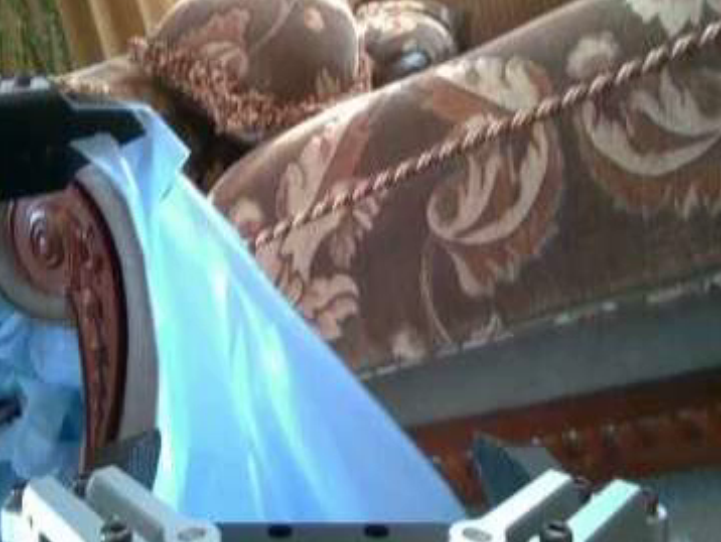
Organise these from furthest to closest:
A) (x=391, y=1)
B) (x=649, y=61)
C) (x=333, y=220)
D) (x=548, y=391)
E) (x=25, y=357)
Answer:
(x=391, y=1) → (x=25, y=357) → (x=548, y=391) → (x=333, y=220) → (x=649, y=61)

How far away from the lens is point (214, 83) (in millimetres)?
844

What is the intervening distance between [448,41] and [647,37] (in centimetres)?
68.6

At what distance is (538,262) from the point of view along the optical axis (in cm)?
66.8

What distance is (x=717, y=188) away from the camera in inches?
24.48

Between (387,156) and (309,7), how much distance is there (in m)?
0.308

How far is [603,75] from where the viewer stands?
0.639 m

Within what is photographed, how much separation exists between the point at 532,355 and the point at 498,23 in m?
0.761

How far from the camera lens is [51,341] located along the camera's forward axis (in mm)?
1204

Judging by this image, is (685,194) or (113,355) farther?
(113,355)

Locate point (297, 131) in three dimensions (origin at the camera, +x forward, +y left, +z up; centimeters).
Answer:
(79.4, 7.9, 12.8)

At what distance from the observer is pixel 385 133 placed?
2.330 feet

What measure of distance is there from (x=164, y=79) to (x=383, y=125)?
341 millimetres

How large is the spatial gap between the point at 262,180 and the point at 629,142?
1.252 feet

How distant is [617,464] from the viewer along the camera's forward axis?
776 mm

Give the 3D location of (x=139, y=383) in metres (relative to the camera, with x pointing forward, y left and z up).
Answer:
(0.889, 0.309, -0.118)

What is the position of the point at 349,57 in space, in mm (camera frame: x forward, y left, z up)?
(960, 18, 236)

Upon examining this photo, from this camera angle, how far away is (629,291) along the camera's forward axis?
2.155 feet

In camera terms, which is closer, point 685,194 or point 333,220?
point 685,194

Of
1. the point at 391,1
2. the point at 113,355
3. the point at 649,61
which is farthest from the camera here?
the point at 391,1

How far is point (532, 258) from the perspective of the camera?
66.9 centimetres

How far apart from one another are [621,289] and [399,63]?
0.601 meters

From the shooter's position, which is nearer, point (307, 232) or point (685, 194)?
point (685, 194)
